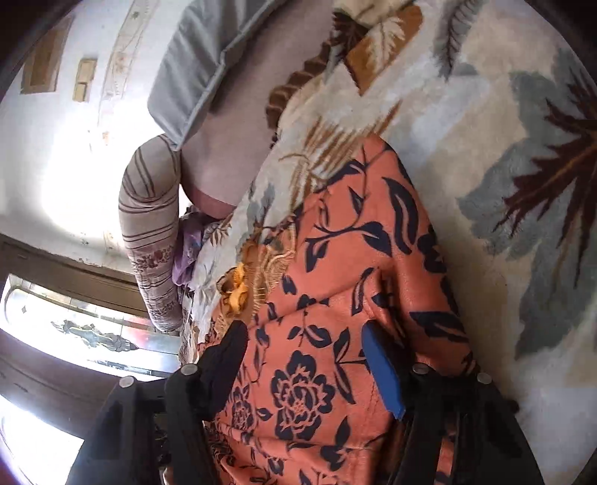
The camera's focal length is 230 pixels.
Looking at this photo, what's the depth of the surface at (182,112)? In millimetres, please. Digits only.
273

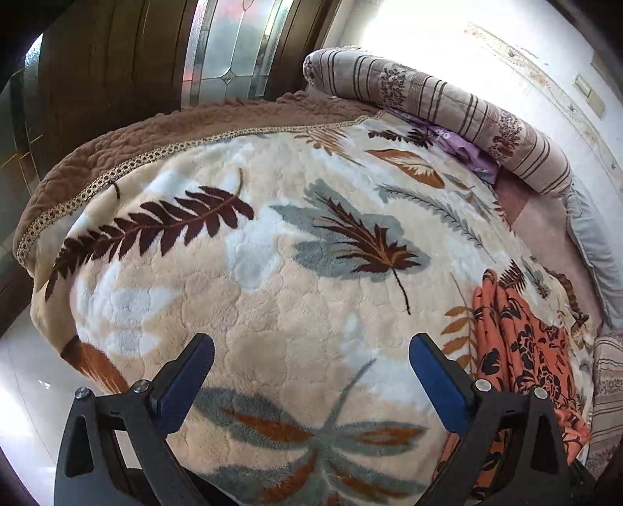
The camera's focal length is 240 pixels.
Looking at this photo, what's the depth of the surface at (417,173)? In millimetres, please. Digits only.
379

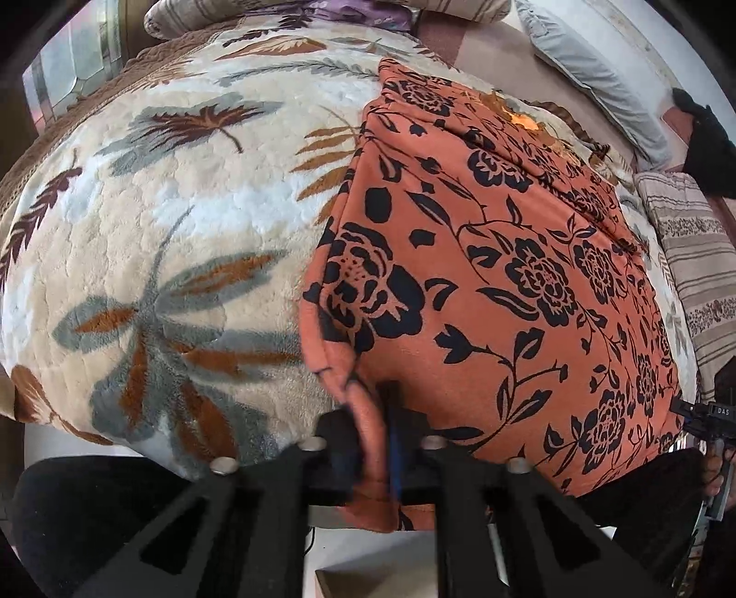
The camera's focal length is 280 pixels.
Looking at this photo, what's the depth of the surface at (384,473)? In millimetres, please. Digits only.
86

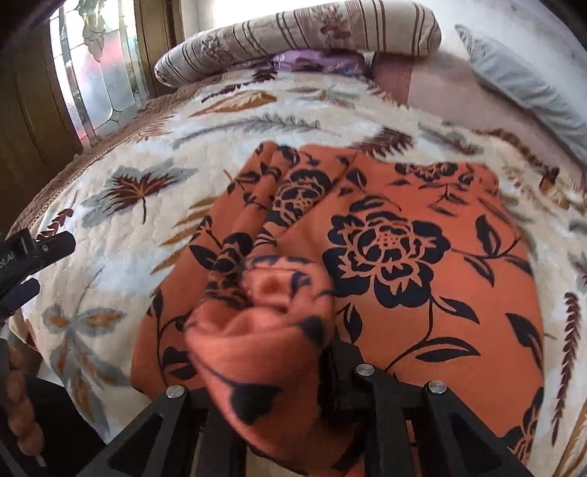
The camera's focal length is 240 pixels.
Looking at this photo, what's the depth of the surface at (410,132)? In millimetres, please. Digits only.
350

